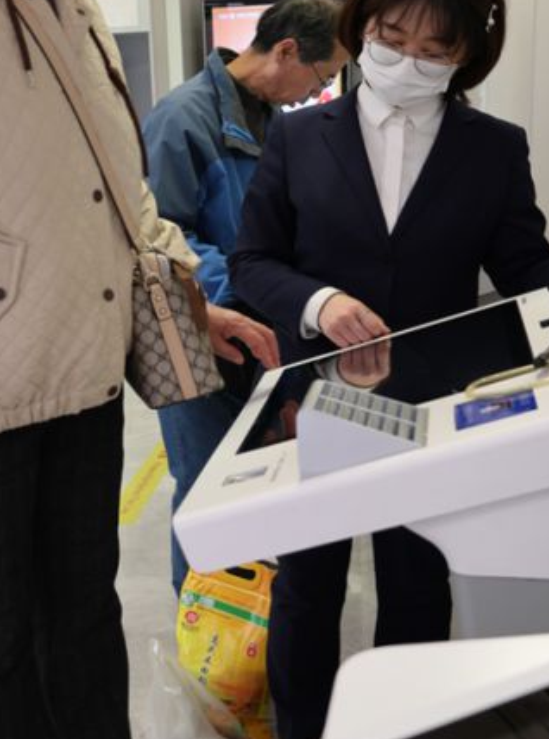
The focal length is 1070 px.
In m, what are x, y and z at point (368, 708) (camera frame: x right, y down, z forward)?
(0.07, 0.24, 0.76)

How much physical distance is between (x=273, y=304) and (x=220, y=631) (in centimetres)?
83

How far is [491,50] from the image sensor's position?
178cm

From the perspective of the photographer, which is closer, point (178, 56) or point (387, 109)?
point (387, 109)

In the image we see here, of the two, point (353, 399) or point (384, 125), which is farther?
point (384, 125)

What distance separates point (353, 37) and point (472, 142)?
0.87 feet

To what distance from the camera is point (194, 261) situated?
1.68 meters

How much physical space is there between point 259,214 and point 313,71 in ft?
2.78

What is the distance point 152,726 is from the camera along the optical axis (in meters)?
2.25

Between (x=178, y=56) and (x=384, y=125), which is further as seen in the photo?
(x=178, y=56)

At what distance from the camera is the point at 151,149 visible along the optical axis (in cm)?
245

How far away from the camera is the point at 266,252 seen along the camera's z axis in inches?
74.9

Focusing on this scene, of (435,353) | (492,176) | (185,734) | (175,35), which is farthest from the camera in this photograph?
(175,35)

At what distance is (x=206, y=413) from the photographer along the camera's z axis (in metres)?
2.51

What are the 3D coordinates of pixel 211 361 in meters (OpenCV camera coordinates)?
(-0.10, -0.01, 1.65)

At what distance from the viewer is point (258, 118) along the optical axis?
2613mm

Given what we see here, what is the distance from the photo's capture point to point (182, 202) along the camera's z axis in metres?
2.43

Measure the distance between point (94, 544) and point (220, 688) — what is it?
82cm

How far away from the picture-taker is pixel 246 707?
228 centimetres

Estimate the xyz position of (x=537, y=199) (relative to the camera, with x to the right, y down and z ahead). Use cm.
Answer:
(54, -35, 224)

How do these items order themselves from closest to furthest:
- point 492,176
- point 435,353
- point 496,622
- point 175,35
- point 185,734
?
point 496,622 < point 435,353 < point 492,176 < point 185,734 < point 175,35

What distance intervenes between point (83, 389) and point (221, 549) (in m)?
0.32

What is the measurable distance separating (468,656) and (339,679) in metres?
0.10
